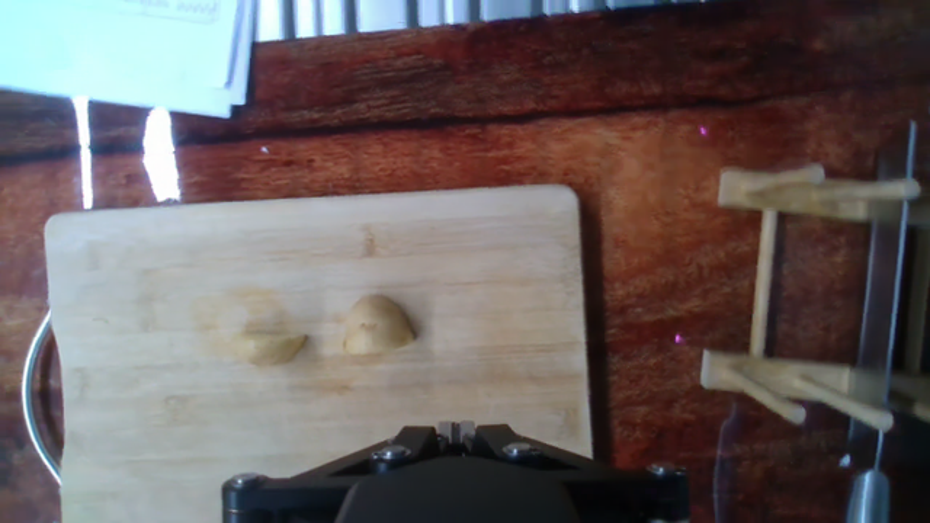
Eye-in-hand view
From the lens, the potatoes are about 38 centimetres away.
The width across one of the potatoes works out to 4 centimetres.
